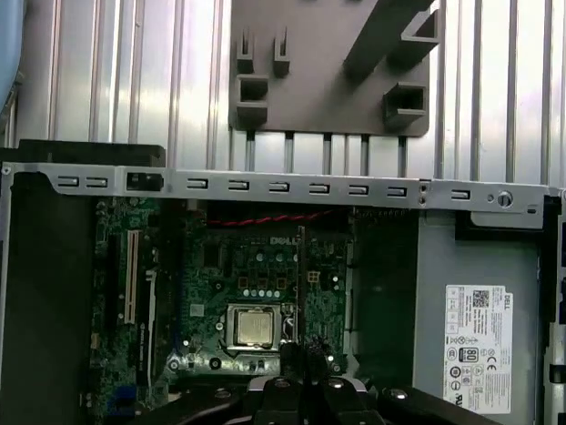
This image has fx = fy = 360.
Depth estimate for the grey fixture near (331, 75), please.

about 36.8cm

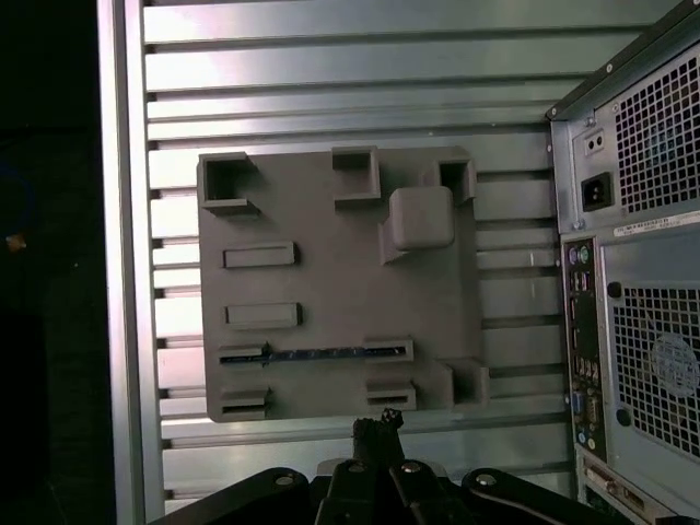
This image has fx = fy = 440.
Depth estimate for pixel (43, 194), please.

about 115.1cm

